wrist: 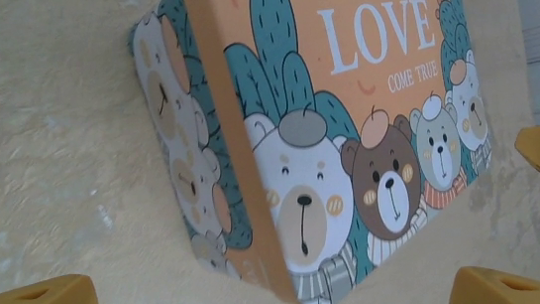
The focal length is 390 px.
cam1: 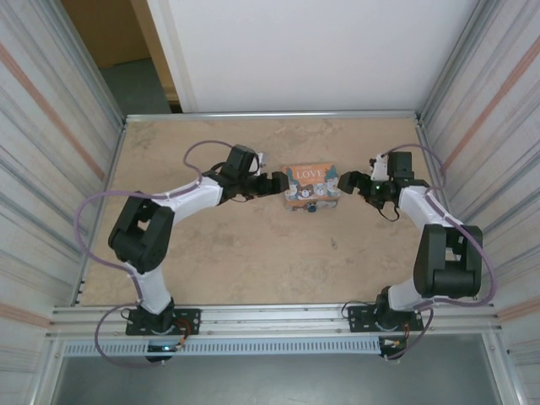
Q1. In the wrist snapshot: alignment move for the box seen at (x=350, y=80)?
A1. 30 millimetres to the right and 28 millimetres up in the gripper's frame.

